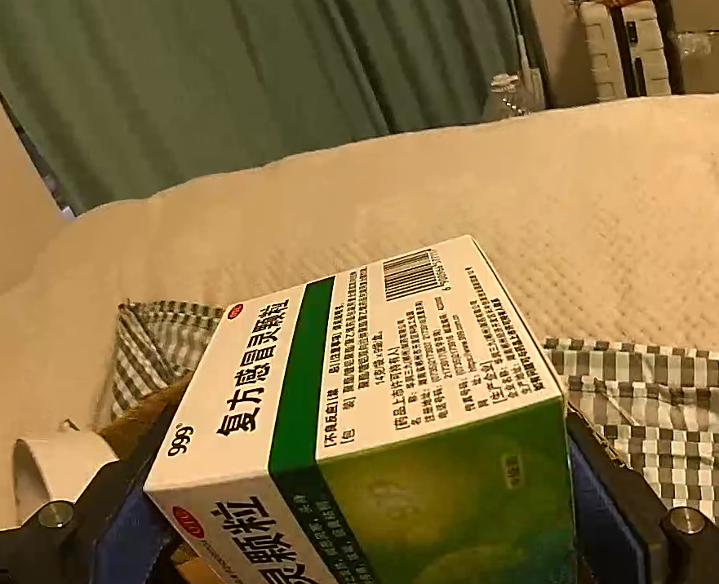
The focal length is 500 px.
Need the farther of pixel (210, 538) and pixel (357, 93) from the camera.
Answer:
Pixel (357, 93)
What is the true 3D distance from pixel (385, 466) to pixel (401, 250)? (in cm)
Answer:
About 36.6 centimetres
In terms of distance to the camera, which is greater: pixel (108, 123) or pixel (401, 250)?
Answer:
Pixel (108, 123)
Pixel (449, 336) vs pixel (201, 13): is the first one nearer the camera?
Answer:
Yes
